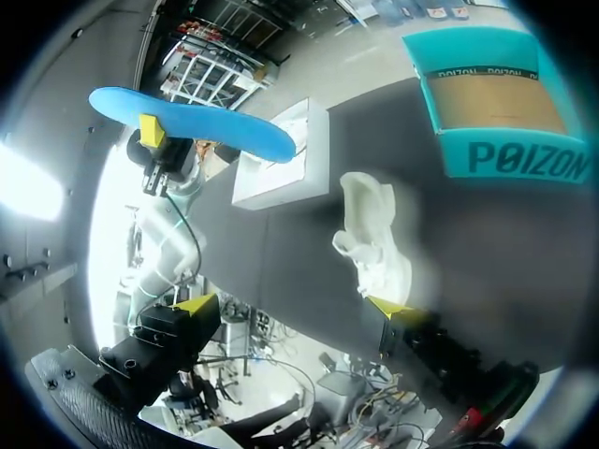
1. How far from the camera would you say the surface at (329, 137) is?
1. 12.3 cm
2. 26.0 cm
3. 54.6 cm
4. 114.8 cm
3
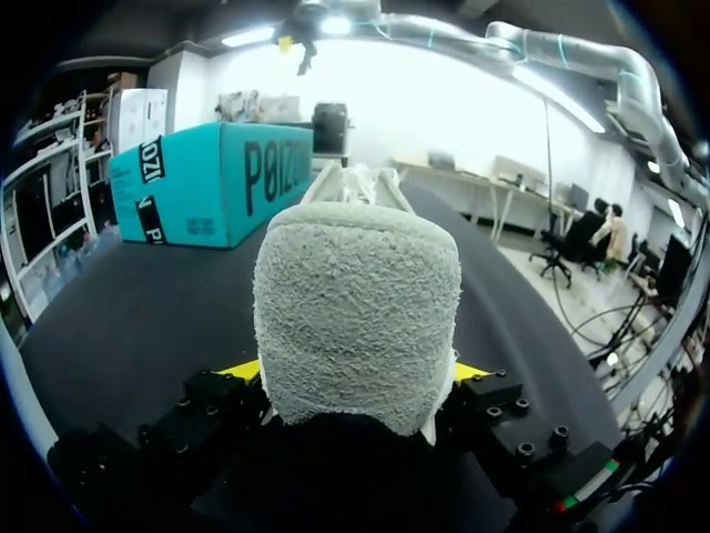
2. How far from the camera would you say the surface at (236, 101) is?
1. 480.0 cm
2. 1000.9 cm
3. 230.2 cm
3
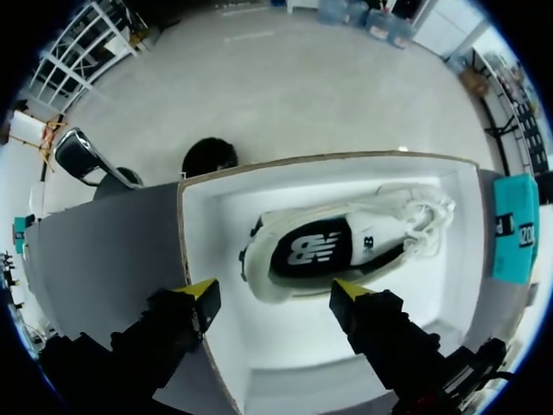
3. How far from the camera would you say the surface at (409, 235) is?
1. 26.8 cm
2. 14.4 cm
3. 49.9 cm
2
